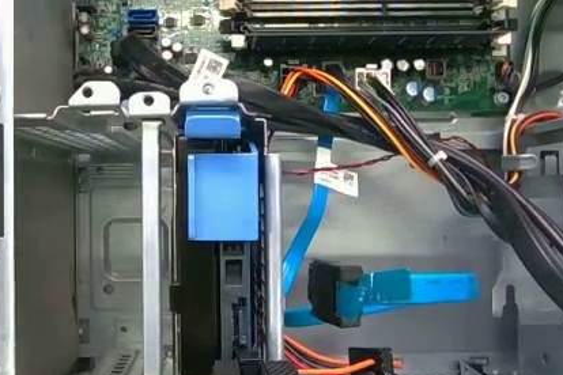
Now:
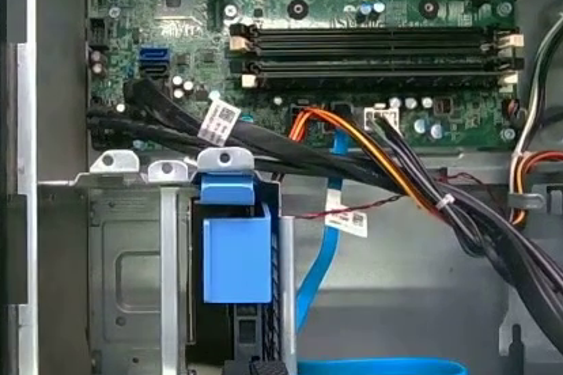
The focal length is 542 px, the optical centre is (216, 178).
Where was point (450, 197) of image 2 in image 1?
[443, 154]
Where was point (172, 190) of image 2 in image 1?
[154, 125]
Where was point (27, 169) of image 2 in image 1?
[4, 98]
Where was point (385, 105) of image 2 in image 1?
[377, 66]
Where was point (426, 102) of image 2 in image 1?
[418, 64]
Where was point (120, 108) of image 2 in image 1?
[107, 69]
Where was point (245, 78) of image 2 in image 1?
[235, 38]
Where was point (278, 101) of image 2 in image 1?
[268, 62]
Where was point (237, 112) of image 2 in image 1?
[225, 63]
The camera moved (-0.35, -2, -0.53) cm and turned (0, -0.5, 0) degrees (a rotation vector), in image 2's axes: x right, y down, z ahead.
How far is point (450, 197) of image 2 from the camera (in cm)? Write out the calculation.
Match in image 1: (443, 154)
Lens distortion: small
Corrected for the turn = (443, 154) rotated by (0, 0.5, 0) degrees = (449, 154)
Disparity in y = 154 - 197 = -43 px
Pixels from centre = 154 - 178 = -24 px
Depth = (focal length * move down - pixels from centre * move ahead) / disparity = (542 * (-2) - (-24) * (-0.53)) / (-43) = (-1084 - 12.72) / (-43) = -1096.72 / (-43) = 25.5 cm
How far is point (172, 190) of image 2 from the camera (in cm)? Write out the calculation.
Match in image 1: (154, 125)
Lens distortion: small
Corrected for the turn = (154, 125) rotated by (0, 0.5, 0) degrees = (159, 125)
Disparity in y = 125 - 190 = -65 px
Pixels from centre = 125 - 178 = -53 px
Depth = (focal length * move down - pixels from centre * move ahead) / disparity = (542 * (-2) - (-53) * (-0.53)) / (-65) = (-1084 - 28.09) / (-65) = -1112.09 / (-65) = 17.1 cm
